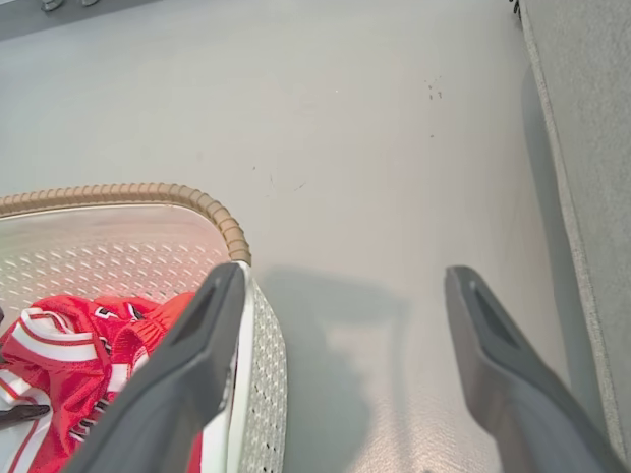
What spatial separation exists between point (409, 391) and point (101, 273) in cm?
24.5

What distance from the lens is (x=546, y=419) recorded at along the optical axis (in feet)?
0.231

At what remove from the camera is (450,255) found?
392 millimetres

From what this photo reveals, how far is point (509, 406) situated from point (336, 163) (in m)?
0.404

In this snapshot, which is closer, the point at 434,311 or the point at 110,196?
the point at 110,196

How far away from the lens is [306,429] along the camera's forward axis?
1.173 ft

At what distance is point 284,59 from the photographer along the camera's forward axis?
0.560 m

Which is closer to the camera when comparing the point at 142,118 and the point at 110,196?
the point at 110,196

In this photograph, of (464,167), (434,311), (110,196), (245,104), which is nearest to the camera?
(110,196)

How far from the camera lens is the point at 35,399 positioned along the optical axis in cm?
32.7

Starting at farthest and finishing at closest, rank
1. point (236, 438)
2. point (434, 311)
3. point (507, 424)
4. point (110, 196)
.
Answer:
1. point (434, 311)
2. point (110, 196)
3. point (236, 438)
4. point (507, 424)

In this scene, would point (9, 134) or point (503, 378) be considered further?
point (9, 134)

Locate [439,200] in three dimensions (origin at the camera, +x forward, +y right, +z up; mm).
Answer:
(419, 104, 29)

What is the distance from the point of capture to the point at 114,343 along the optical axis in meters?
0.351

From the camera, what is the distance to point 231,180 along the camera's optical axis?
0.491m

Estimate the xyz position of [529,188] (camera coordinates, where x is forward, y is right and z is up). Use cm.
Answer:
(40.1, 17.3, 3.8)

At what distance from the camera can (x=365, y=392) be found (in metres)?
0.358

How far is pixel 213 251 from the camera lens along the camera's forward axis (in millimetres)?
330

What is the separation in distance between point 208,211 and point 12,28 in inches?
27.06

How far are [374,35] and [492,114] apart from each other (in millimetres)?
171

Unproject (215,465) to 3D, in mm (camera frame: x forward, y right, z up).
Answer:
(210, -42, -96)

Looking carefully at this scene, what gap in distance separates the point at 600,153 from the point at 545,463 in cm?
17.1
